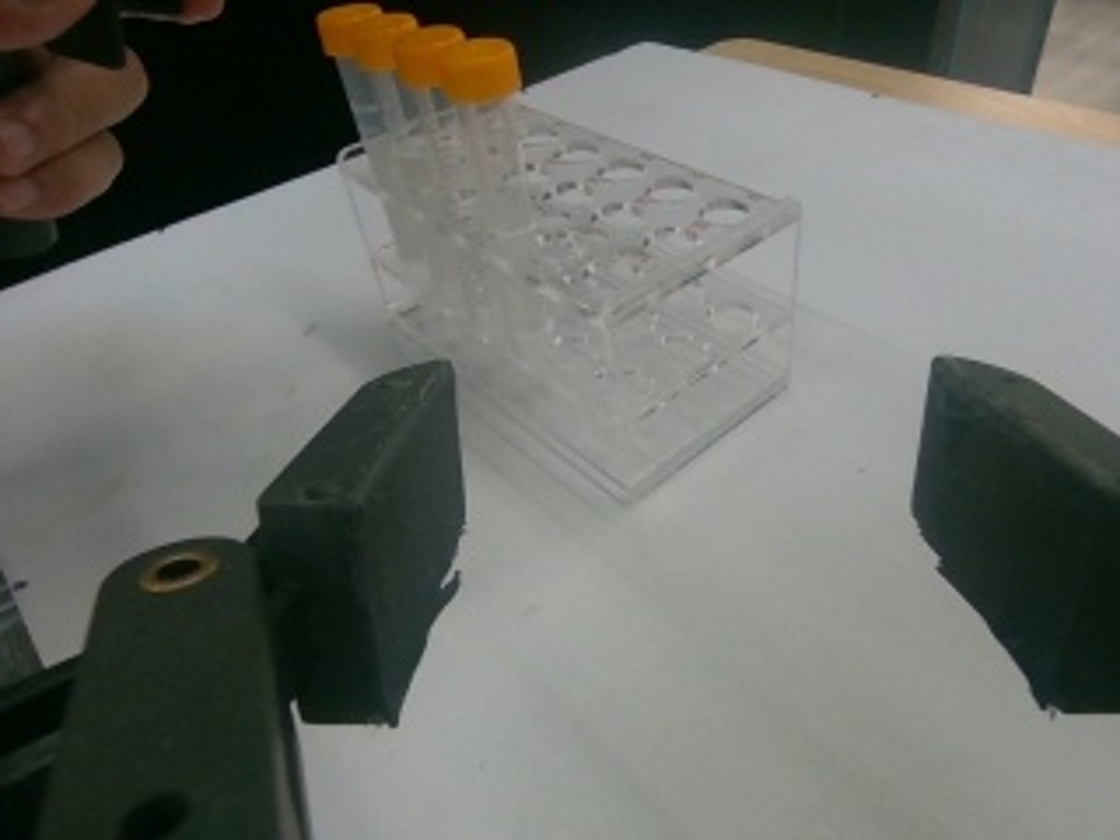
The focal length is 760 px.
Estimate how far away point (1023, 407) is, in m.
0.086
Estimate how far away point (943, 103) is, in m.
0.508
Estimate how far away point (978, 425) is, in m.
0.089
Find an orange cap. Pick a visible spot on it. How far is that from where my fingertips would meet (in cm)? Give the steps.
Where the fingertips would meet: at (696, 464), depth ~ 11.2 cm
Orange cap: at (481, 78), depth ~ 19.7 cm
Forward = object depth - fingertip depth = 19.7 - 11.2 = 8.5 cm
Right of the fingertips ~ -4.9 cm
Down from the fingertips ~ -9.5 cm
Total distance = sqrt(forward**2 + right**2 + down**2) = sqrt(8.5**2 + (-4.9)**2 + (-9.5)**2) = 13.7 cm
